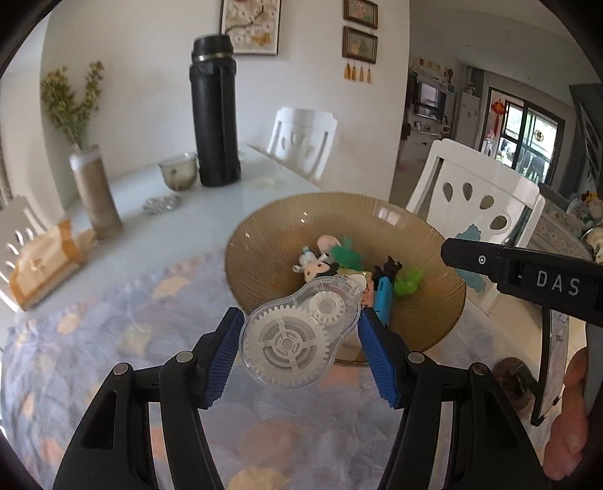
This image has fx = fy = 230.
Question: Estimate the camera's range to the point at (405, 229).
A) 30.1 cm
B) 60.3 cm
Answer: A)

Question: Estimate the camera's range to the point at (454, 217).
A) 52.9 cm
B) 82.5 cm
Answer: A)

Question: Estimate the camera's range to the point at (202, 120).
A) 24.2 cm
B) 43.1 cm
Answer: B)

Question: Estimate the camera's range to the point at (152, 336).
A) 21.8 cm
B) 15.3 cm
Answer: A)

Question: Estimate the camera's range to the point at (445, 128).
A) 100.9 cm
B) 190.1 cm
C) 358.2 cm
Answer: C)

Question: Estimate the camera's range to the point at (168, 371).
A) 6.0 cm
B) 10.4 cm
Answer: A)

